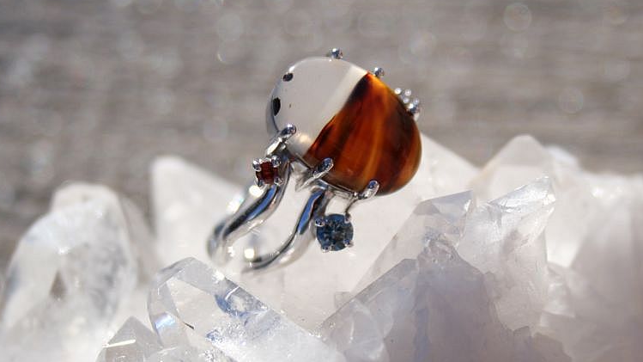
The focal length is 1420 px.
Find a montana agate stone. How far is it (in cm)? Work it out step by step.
Position in the image: (346, 124)
Edge pixels: (281, 79), (415, 174)
Span in pixels = sqrt((415 - 281)^2 + (174 - 79)^2) = 164 px
Real span ≈ 1.9 cm
Depth = focal length * real span / span in pixels = 1420 * 1.9 / 164 = 16.5 cm
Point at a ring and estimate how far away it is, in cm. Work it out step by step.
Position in the image: (324, 156)
Edge pixels: (224, 263), (382, 70)
Span in pixels = sqrt((382 - 224)^2 + (263 - 70)^2) = 249 px
Real span ≈ 2.8 cm
Depth = focal length * real span / span in pixels = 1420 * 2.8 / 249 = 16.0 cm
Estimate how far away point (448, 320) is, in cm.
14.3
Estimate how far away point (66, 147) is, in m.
0.225
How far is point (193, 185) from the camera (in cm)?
19.7
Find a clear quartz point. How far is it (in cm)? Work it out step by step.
Position in the image: (225, 318)
Edge pixels: (154, 284), (318, 354)
Span in pixels = sqrt((318 - 154)^2 + (354 - 284)^2) = 178 px
Real span ≈ 1.8 cm
Depth = focal length * real span / span in pixels = 1420 * 1.8 / 178 = 14.4 cm
